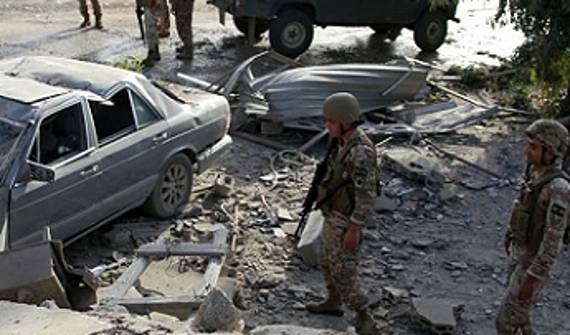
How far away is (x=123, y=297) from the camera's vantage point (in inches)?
251

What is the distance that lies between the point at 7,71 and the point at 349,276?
11.3 feet

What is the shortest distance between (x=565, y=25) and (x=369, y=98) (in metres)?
2.41

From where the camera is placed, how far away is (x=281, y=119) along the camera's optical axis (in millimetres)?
10353

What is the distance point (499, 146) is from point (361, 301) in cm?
487

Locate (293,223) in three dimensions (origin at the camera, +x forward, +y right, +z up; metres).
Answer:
(8.45, 0.07, -0.51)

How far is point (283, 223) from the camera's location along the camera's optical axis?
8.44m

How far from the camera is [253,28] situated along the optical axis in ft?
45.7

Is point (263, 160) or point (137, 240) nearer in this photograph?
point (137, 240)

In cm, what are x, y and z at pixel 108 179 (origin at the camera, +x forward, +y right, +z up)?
(738, -142, -9)

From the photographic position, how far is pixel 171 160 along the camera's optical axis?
8083 millimetres

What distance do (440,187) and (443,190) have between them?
61 millimetres

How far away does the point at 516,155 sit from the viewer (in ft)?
34.5

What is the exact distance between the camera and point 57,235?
22.8ft

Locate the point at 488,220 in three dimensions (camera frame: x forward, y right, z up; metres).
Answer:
(8.97, 1.93, -0.50)

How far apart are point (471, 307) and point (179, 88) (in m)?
3.71

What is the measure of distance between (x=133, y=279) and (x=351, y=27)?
8.88m

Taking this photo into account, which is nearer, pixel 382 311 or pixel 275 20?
pixel 382 311

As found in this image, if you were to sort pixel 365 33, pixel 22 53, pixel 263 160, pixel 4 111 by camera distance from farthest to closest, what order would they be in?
pixel 365 33 → pixel 22 53 → pixel 263 160 → pixel 4 111

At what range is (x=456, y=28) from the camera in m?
16.9

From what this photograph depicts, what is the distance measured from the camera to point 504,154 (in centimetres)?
1053

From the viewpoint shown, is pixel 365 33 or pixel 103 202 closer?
pixel 103 202

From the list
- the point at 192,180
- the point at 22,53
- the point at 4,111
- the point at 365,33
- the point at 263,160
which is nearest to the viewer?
the point at 4,111
